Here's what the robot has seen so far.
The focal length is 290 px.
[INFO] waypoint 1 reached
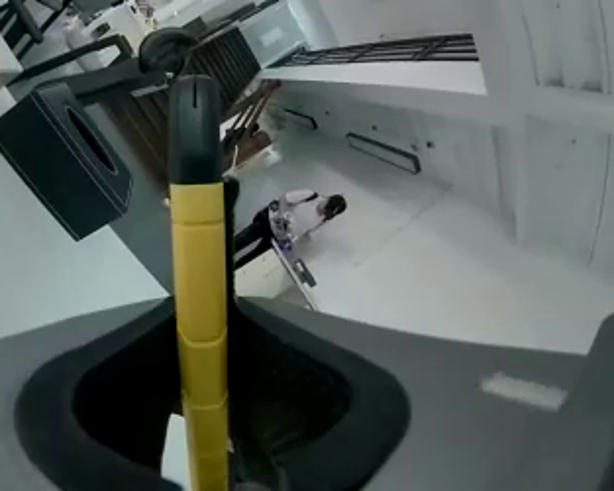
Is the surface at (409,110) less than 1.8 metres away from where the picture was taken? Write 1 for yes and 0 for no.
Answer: 0
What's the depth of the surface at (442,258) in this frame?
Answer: 2.76 metres
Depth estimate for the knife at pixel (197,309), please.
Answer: 0.08 metres
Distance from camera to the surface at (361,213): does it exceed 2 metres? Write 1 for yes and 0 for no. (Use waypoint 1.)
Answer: 1
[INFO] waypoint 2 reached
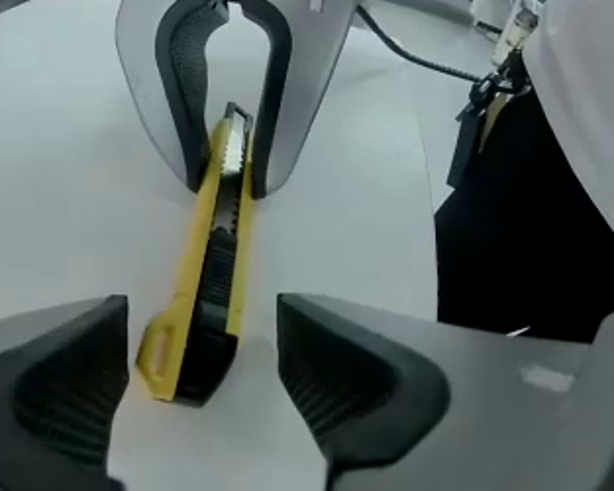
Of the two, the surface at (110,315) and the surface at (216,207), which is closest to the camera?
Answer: the surface at (110,315)
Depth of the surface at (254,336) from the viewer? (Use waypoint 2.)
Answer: 0.12 metres
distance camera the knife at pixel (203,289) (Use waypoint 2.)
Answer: 0.12 metres
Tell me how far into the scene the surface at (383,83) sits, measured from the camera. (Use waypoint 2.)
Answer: 0.26 metres
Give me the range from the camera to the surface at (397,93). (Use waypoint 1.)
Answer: 2.48 metres
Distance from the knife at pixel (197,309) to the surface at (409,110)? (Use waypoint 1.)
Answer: 3.36 metres
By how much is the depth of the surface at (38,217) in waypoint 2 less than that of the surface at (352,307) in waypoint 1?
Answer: 2.70 metres
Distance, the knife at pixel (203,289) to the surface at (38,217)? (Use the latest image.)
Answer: 0.10 metres
